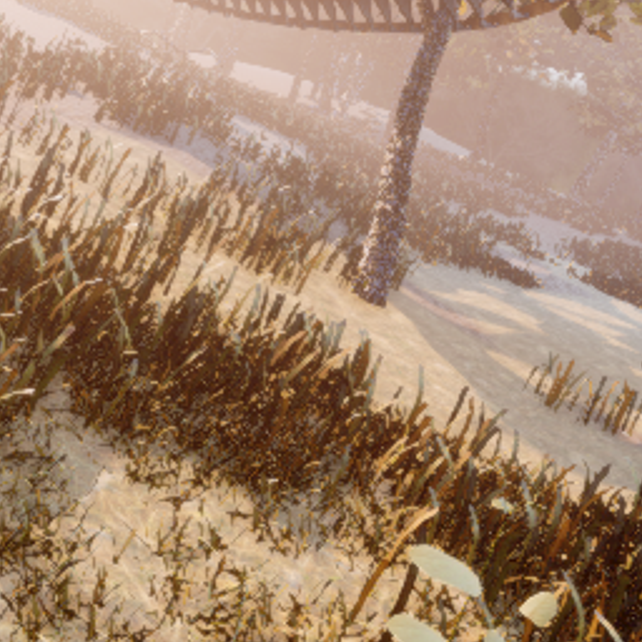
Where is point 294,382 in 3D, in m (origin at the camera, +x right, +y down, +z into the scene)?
(-0.44, 0.75, 11.28)

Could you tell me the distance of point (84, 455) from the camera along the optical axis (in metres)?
7.67

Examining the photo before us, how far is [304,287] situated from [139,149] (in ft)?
21.5

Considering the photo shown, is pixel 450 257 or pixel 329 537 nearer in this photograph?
pixel 329 537

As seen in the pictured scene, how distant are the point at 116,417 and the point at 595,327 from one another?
21.1 metres

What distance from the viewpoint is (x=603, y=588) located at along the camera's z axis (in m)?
8.77

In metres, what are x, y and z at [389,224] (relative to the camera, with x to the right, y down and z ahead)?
(1.41, -2.25, 18.05)

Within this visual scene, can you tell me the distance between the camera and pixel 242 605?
22.6 ft

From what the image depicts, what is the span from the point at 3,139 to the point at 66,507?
1051 centimetres

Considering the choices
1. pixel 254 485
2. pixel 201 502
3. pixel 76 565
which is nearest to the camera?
pixel 76 565

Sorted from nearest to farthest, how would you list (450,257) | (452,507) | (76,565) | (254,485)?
(76,565) < (254,485) < (452,507) < (450,257)

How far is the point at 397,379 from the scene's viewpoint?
1430cm

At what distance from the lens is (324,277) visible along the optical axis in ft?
60.3

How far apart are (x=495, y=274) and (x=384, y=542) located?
2283 centimetres

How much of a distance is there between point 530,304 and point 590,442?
11410mm

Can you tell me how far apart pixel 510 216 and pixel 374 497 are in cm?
4920

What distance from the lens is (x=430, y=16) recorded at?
16794mm

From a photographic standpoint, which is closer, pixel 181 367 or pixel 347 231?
pixel 181 367

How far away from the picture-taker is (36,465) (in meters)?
7.12

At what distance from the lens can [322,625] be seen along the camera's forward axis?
7303 millimetres

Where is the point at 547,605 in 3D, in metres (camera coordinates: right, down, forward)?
(1.32, 1.67, 5.55)

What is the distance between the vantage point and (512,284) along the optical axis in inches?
1171

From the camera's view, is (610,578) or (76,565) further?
(610,578)
